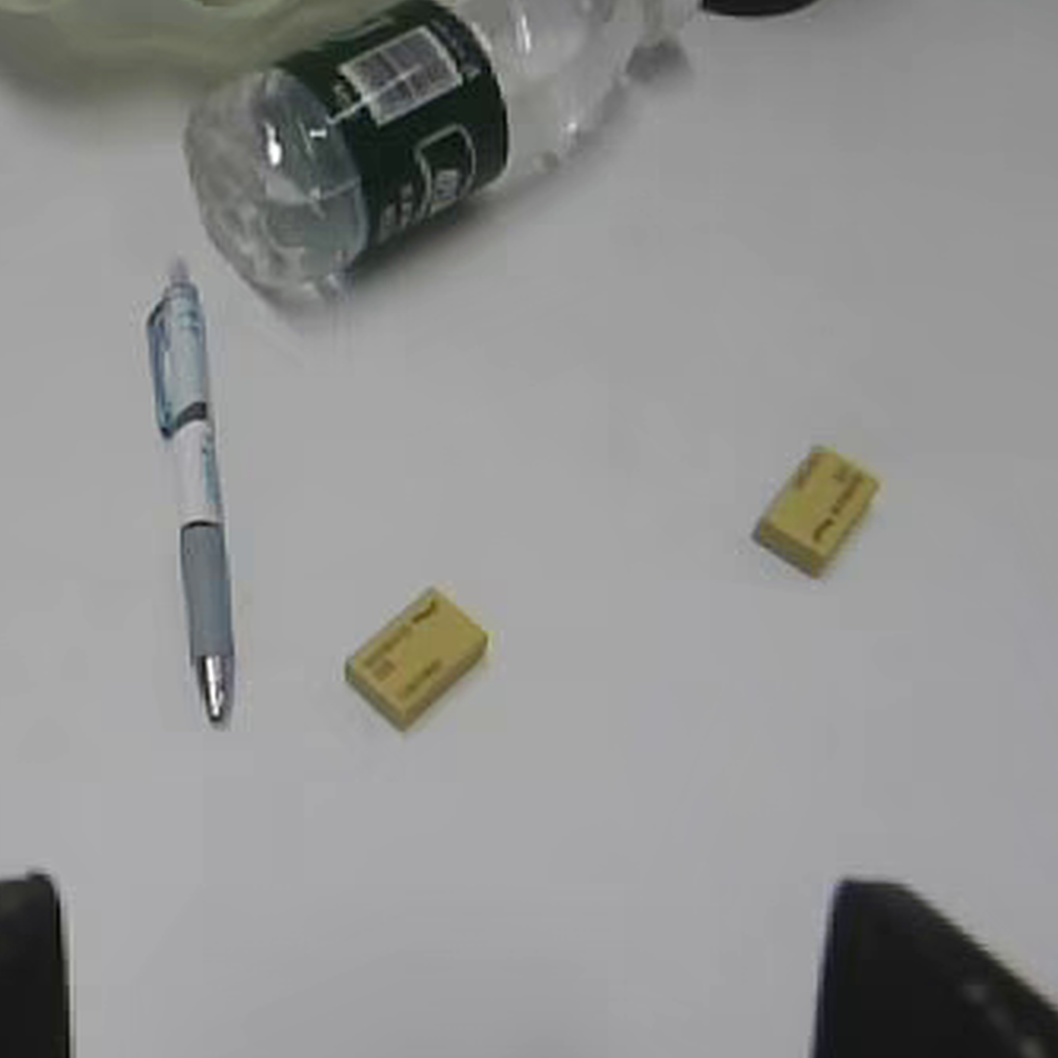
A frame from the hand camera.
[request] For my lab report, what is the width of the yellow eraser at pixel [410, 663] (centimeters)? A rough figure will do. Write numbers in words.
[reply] two centimetres
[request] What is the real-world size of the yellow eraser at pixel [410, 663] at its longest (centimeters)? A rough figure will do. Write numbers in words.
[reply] three centimetres
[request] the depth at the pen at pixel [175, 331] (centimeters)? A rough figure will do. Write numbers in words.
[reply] forty-four centimetres
